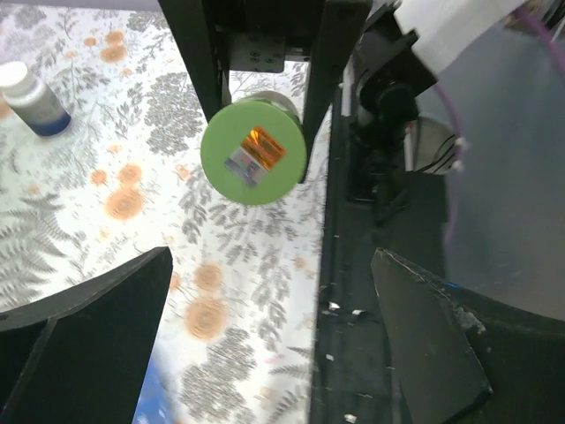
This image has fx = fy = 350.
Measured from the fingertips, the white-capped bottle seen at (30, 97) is 41.4 cm away.
